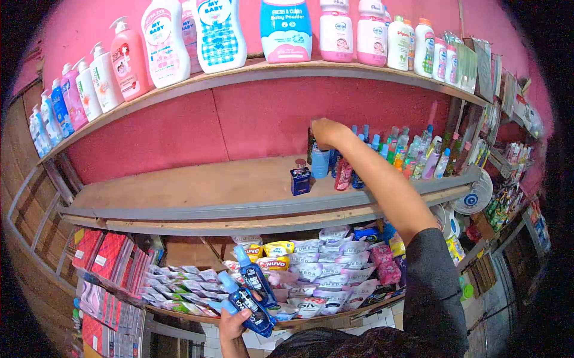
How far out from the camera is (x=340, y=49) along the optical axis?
0.849 feet

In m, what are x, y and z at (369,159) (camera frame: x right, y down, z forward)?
(0.166, -0.036, 0.308)

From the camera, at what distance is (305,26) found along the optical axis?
23.5 centimetres

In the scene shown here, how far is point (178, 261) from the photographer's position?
794mm

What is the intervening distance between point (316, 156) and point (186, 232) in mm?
435

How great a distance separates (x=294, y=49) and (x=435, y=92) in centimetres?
69.3

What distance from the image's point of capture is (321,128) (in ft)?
1.269

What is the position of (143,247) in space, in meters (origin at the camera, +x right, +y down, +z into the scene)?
(-0.794, 0.403, 0.796)

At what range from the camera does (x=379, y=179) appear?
0.295 metres

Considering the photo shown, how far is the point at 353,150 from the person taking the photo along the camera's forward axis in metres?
0.325

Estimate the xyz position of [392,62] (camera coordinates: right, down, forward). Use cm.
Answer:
(24.8, -25.7, 28.5)

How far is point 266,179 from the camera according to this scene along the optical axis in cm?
54.9

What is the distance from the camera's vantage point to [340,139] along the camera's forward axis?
0.342 metres

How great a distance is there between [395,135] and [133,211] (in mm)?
878

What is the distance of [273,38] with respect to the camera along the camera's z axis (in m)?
0.251

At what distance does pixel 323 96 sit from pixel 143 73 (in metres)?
0.529

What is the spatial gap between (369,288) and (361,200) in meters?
0.376
